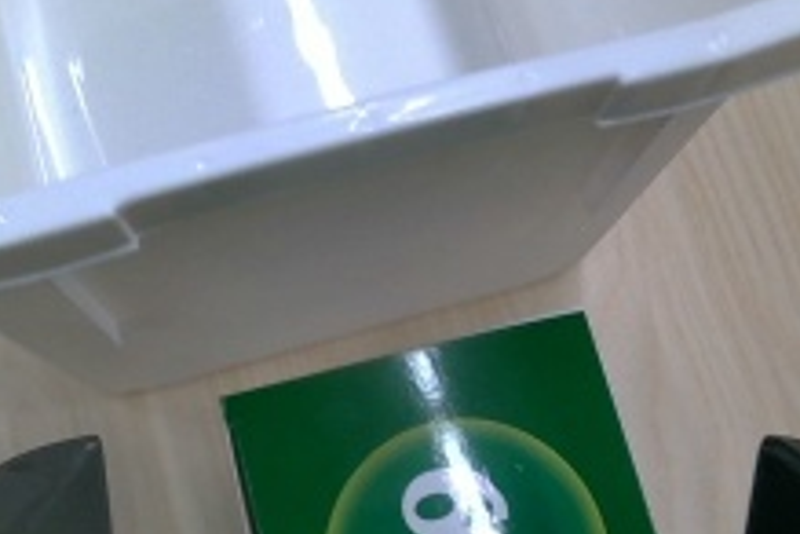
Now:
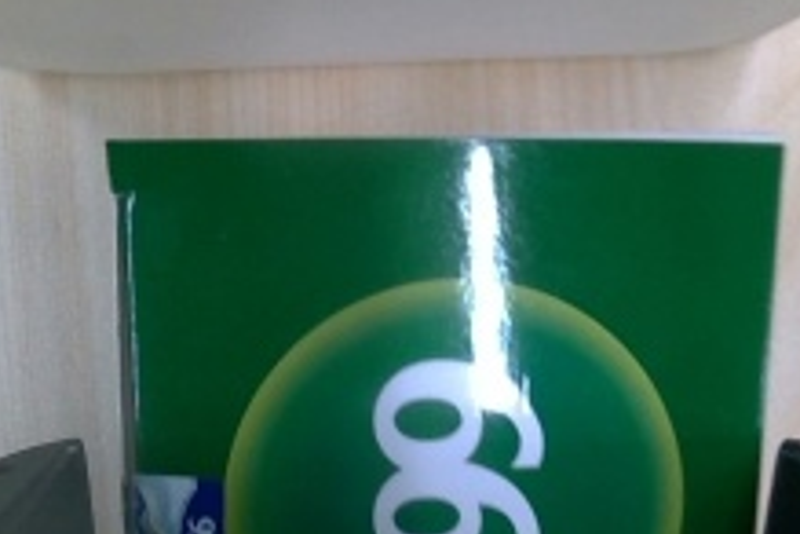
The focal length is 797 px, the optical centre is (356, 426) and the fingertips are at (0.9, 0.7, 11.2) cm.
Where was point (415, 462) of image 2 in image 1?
[435, 533]
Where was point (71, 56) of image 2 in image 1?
[145, 373]
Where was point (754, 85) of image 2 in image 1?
[592, 287]
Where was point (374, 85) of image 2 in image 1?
[345, 349]
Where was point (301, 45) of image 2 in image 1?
[295, 333]
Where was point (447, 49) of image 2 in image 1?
[386, 313]
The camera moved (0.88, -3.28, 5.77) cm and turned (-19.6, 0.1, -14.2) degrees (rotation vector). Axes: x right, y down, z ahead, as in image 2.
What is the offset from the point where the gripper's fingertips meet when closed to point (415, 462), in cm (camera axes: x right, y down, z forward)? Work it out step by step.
In image 1: (435, 533)
Lens distortion: small
Without the rotation = (435, 533) rotated by (19.6, -0.1, 14.2) degrees = (440, 276)
Disparity in y = 276 − 462 = -186 px
Pixels from centre = 276 − 426 = -150 px
Depth = (focal length × move down − pixels from centre × move ahead) ÷ disparity = (797 × (-3.28) − (-150) × 5.77) ÷ (-186) = (-2614.16 − (-865.5)) ÷ (-186) = -1748.66 ÷ (-186) = 9.4 cm
Right of the camera = (x − centre x) × depth ÷ focal length = (415 − 356) × 9.4 ÷ 797 = 0.7 cm
Down from the camera = (y − centre y) × depth ÷ focal length = (462 − 426) × 9.4 ÷ 797 = 0.4 cm
From the fingertips = (right, down, depth) − fingertips = (0.7, 0.4, 9.4) − (0.9, 0.7, 11.2) = (-0.2, -0.3, -1.8) cm
Between the fingers? yes
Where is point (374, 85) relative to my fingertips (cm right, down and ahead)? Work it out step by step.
In image 1: (345, 349)
Lens distortion: small
Without the rotation = (345, 349) rotated by (19.6, -0.1, 14.2) degrees = (400, 55)
Disparity in y = 55 − 85 = -30 px
Pixels from centre = 55 − 426 = -371 px
Depth = (focal length × move down − pixels from centre × move ahead) ÷ disparity = (797 × (-3.28) − (-371) × 5.77) ÷ (-30) = (-2614.16 − (-2140.67)) ÷ (-30) = -473.49 ÷ (-30) = 15.8 cm
Right of the camera = (x − centre x) × depth ÷ focal length = (374 − 356) × 15.8 ÷ 797 = 0.4 cm
Down from the camera = (y − centre y) × depth ÷ focal length = (85 − 426) × 15.8 ÷ 797 = -6.8 cm
From the fingertips = (right, down, depth) − fingertips = (0.4, -6.8, 15.8) − (0.9, 0.7, 11.2) = (-0.5, -7.5, 4.6) cm
Between the fingers? no
